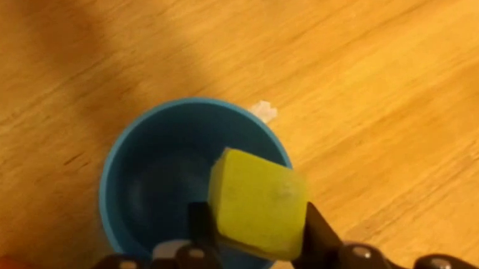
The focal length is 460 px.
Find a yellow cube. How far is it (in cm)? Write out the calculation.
Pixel: (257, 188)
Endpoints: (244, 251), (270, 162)
Size in pixels = √((270 - 244)² + (251 - 162)²) = 93 px
Physical size ≈ 3.2 cm
Depth = focal length · physical size / size in pixels = 460 · 3.2 / 93 = 15.8 cm
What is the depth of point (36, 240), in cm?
26.3
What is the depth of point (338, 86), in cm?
28.5
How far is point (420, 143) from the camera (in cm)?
29.1
